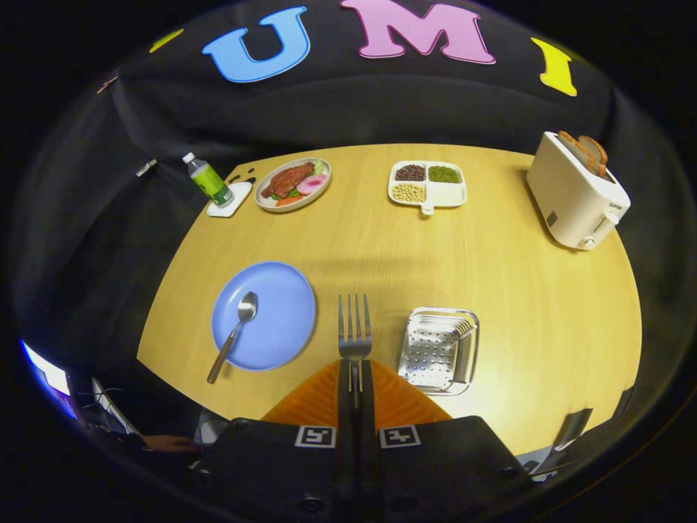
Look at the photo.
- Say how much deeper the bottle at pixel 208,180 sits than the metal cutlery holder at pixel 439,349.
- About 0.251 m.
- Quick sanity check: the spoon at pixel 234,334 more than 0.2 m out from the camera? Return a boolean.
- True
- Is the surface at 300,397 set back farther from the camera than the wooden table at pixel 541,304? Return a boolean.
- False
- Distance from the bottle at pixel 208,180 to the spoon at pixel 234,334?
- About 0.463 m.
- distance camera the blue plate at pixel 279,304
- About 0.382 m.
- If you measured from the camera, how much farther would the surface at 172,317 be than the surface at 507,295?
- About 0.141 m.
